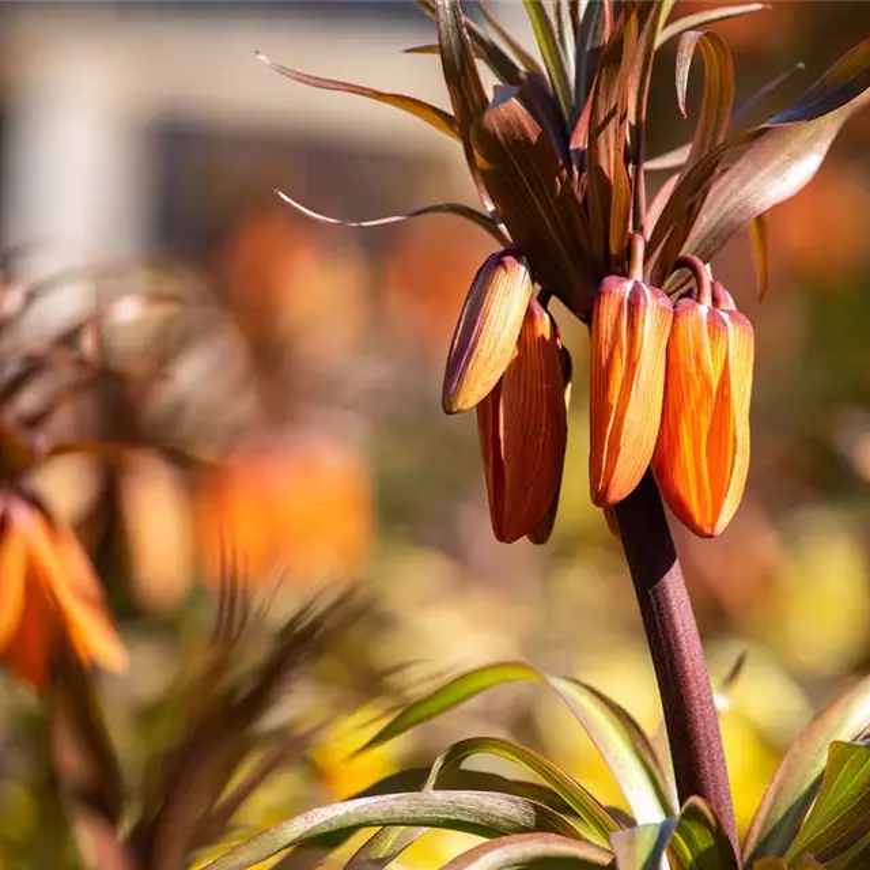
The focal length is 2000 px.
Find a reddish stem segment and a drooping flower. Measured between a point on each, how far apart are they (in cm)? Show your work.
Reddish stem segment: pixel (674, 653), depth ~ 42.2 cm
Drooping flower: pixel (706, 411), depth ~ 40.0 cm
Offset in the image plane ~ 5.1 cm
Depth offset = 42.2 - 40.0 = 2.2 cm
Distance = sqrt(offset in the image plane**2 + depth offset**2) = sqrt(5.1**2 + 2.2**2) = 5.6 cm
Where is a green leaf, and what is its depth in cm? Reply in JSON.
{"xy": [587, 714], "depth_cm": 44.8}
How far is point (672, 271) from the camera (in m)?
0.42
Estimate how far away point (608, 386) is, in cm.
39.3
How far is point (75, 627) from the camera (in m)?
0.54
